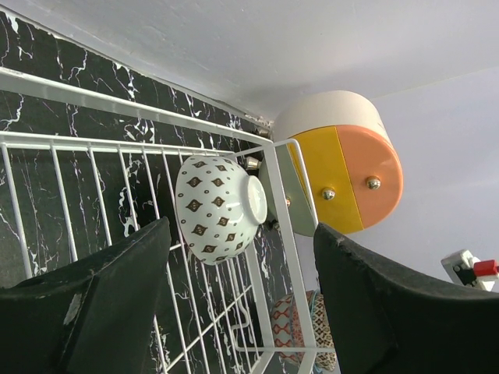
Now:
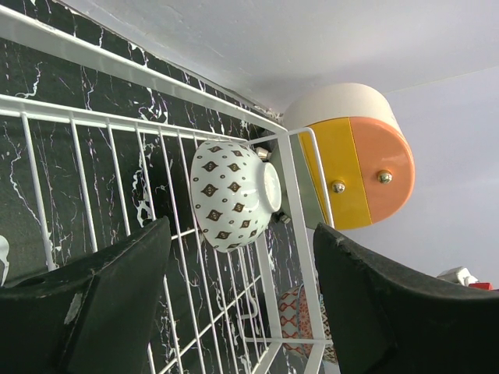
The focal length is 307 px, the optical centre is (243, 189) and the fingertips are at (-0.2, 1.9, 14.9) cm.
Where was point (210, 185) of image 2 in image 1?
[194, 200]
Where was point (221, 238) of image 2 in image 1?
[208, 251]
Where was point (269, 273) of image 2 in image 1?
[260, 283]
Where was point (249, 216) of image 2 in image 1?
[234, 229]
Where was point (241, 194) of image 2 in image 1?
[225, 208]
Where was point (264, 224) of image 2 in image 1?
[250, 236]
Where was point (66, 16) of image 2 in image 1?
[49, 42]
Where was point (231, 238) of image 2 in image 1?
[217, 251]
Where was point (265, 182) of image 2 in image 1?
[249, 195]
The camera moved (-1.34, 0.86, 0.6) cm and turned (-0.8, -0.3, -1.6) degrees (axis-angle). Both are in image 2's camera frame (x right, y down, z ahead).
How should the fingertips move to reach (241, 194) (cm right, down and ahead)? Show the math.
Same point in image 1: (225, 208)
Lens distortion: small
Corrected for the turn = (225, 208) rotated by (0.8, 0.3, 1.6) degrees = (226, 203)
Parallax in x = 226 − 241 = -15 px
Pixels from centre = 226 − 243 = -17 px
Depth = (focal length × move right − pixels from centre × move ahead) ÷ parallax = (307 × (-1.34) − (-17) × 0.6) ÷ (-15) = (-411.38 − (-10.2)) ÷ (-15) = -401.18 ÷ (-15) = 26.7 cm
Right of the camera = (x − centre x) × depth ÷ focal length = (241 − 243) × 26.7 ÷ 307 = -0.2 cm
Down from the camera = (y − centre y) × depth ÷ focal length = (194 − 189) × 26.7 ÷ 307 = 0.4 cm
From the fingertips = (right, down, depth) − fingertips = (-0.2, 0.4, 26.7) − (-0.2, 1.9, 14.9) = (0.0, -1.5, 11.8) cm
Between the fingers? no
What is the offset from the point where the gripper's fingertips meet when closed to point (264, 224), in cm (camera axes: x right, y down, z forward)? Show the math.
Same point in image 1: (250, 236)
Lens distortion: small
Corrected for the turn = (250, 236) rotated by (0.8, 0.3, 1.6) degrees = (250, 232)
Parallax in x = 250 − 264 = -14 px
Pixels from centre = 250 − 243 = 7 px
Depth = (focal length × move right − pixels from centre × move ahead) ÷ parallax = (307 × (-1.34) − 7 × 0.6) ÷ (-14) = (-411.38 − 4.2) ÷ (-14) = -415.58 ÷ (-14) = 29.7 cm
Right of the camera = (x − centre x) × depth ÷ focal length = (264 − 243) × 29.7 ÷ 307 = 2.0 cm
Down from the camera = (y − centre y) × depth ÷ focal length = (224 − 189) × 29.7 ÷ 307 = 3.4 cm
From the fingertips = (right, down, depth) − fingertips = (2.0, 3.4, 29.7) − (-0.2, 1.9, 14.9) = (2.2, 1.5, 14.8) cm
Between the fingers? no
